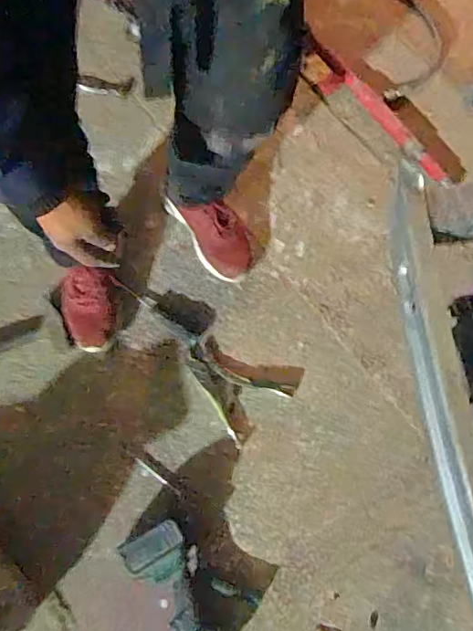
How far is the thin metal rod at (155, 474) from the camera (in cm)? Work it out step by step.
Opposite edges: (134, 462), (179, 490)
True size ≈ 9.7 cm
Size in the image = √((179 - 134)² + (490 - 462)²) = 53 px
Focal length ≈ 510 px
Distance = focal length · true size / size in the image = 510 · 9.7 / 53 = 93.3 cm
